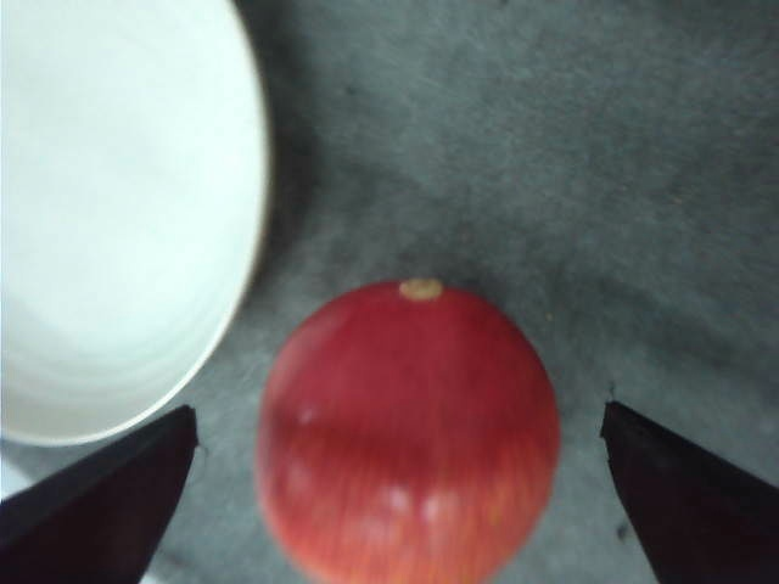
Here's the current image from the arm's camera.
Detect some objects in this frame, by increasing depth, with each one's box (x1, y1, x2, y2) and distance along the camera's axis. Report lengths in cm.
- red apple: [256, 280, 560, 584], 10.5 cm
- white bowl: [1, 0, 269, 445], 21.0 cm

